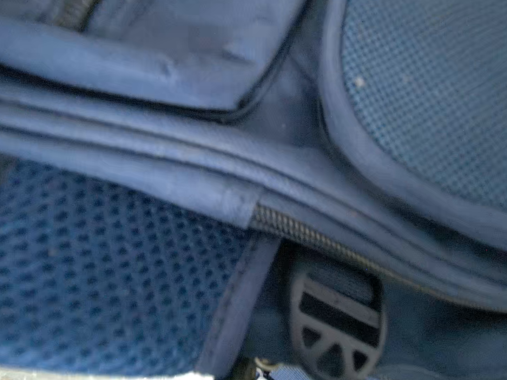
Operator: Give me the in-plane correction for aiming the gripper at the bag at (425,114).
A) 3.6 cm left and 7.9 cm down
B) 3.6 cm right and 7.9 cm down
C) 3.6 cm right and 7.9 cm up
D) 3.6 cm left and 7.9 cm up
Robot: C
